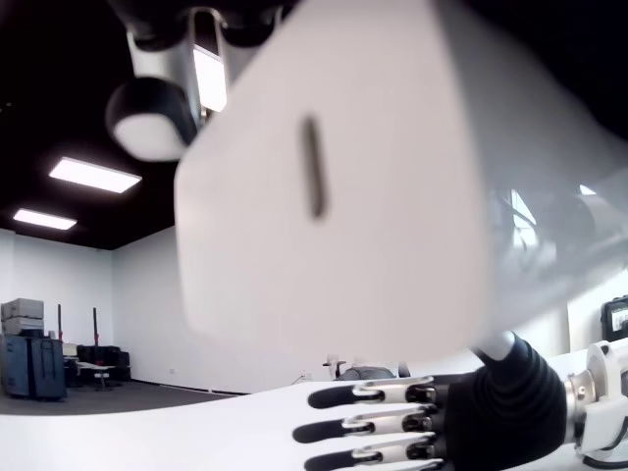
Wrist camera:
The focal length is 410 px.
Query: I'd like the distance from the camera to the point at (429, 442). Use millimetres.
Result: 172 mm or so.
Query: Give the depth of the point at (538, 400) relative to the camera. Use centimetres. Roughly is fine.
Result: Looks like 14 cm.
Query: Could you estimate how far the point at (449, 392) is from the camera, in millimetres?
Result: Looks like 171 mm.
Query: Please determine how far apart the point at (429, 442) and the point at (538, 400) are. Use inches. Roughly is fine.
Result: Around 2 in, point to point.
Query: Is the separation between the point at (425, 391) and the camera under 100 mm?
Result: No
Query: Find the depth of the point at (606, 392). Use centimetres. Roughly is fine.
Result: It's about 13 cm away.
